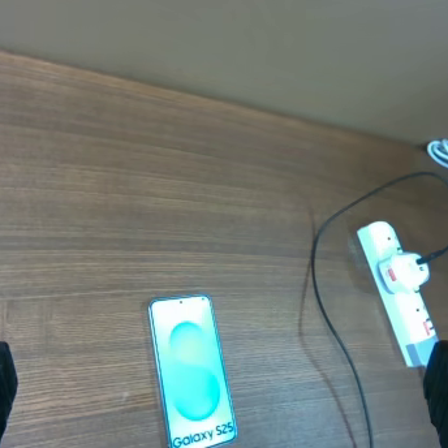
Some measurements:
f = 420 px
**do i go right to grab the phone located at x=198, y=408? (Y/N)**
N.

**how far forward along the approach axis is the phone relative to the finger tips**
The axial distance from the jaws to the phone is 21.4 cm.

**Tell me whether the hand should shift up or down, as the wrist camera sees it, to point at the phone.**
In image space, the end effector points at the phone after moving down.

